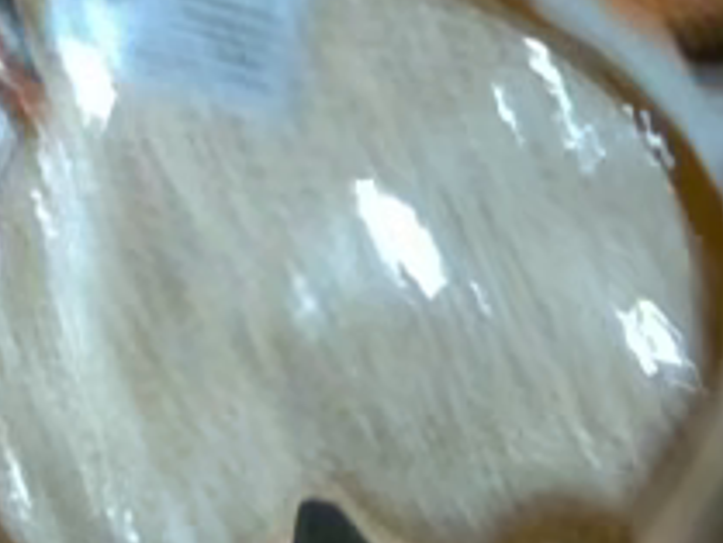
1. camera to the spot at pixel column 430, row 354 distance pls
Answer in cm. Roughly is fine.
20
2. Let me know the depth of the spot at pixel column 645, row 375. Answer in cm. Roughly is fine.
19
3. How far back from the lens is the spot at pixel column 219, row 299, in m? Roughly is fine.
0.21
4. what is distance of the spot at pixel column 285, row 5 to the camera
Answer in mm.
197
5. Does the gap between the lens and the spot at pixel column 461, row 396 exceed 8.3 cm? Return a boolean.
True
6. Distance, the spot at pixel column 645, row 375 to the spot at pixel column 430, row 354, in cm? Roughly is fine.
3
